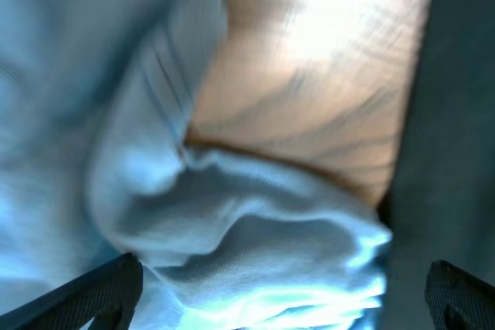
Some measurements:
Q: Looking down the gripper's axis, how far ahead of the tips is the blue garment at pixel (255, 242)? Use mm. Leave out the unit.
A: 22
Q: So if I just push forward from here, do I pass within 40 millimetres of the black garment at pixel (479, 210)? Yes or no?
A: no
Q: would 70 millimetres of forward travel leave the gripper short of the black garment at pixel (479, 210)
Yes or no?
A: no
